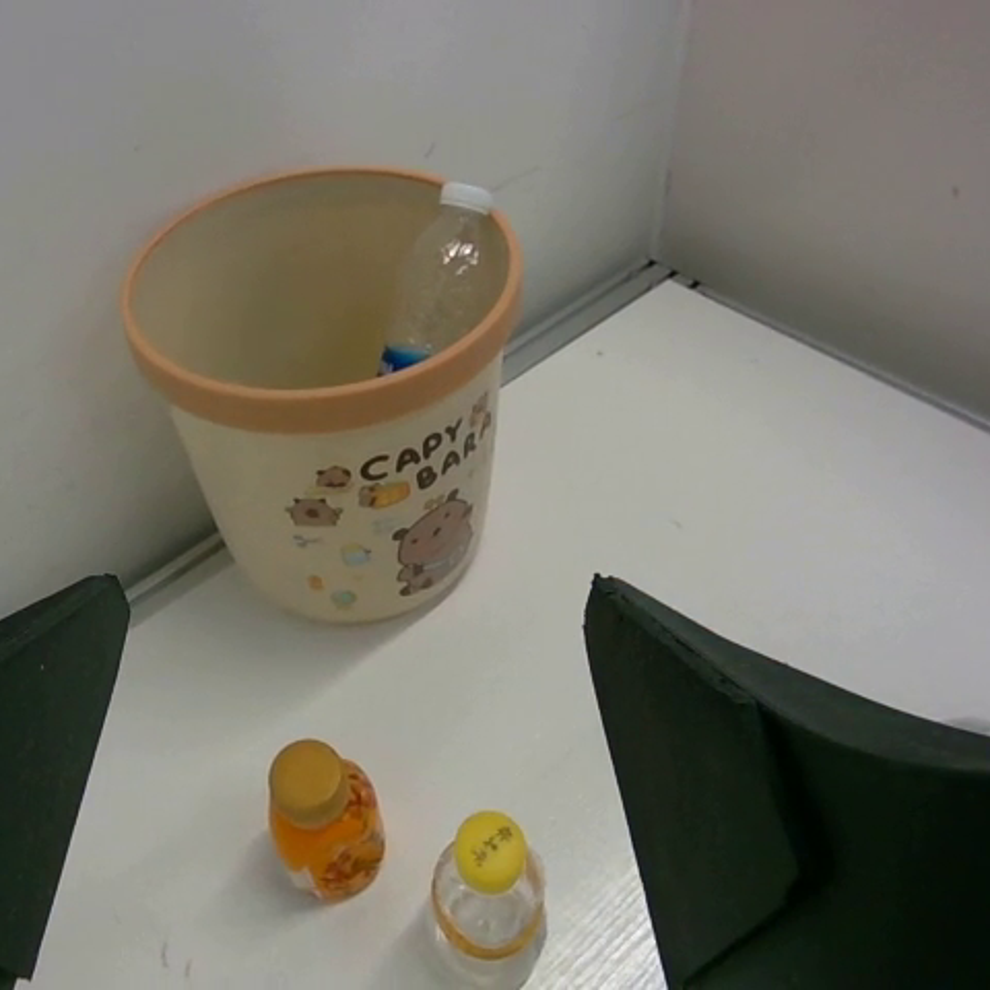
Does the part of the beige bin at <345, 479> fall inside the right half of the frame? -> No
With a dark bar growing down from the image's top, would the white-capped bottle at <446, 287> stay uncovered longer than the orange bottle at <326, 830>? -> No
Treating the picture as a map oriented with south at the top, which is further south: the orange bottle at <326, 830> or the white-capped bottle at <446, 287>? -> The white-capped bottle
